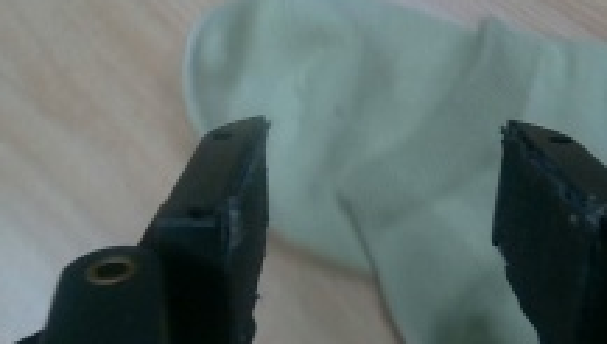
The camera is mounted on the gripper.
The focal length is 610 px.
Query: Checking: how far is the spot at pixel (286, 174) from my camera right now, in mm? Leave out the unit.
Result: 172
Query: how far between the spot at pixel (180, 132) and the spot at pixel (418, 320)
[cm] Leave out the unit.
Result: 8.6
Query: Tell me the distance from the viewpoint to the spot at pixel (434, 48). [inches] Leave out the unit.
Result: 7.1
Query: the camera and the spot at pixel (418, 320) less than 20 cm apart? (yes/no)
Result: yes
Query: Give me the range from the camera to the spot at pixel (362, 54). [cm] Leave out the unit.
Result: 18.2
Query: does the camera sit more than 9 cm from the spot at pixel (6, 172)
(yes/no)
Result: yes
